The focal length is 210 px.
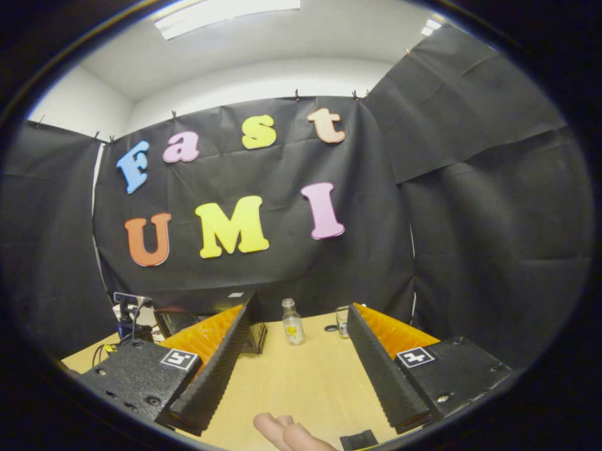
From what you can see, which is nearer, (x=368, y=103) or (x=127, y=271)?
(x=127, y=271)

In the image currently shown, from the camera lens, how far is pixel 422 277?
826mm

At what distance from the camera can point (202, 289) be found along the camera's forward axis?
89.3cm

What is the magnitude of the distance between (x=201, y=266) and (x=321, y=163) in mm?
870

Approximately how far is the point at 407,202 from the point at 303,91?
1.066 m

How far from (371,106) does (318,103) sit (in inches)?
13.58

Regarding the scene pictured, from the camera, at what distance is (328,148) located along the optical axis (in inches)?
40.58

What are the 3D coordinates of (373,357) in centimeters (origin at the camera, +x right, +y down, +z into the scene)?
(4.0, 8.0, 8.0)

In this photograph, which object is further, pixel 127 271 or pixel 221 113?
pixel 221 113

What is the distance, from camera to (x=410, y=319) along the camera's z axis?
90.0cm

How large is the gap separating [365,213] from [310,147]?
1.626 feet

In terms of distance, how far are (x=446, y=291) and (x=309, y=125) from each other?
119.5cm

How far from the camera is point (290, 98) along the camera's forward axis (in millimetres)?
1067

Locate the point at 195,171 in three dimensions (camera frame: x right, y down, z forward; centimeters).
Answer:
(-56.4, -33.3, 95.0)

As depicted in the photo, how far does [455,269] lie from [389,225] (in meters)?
0.434

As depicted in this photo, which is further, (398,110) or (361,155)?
(361,155)

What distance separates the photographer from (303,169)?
1.008 metres

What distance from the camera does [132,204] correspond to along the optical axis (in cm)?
85.9

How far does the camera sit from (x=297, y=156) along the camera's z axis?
1012 millimetres

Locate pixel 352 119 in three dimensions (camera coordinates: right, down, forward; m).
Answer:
(0.317, -0.721, 1.029)

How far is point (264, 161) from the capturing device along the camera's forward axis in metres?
1.005
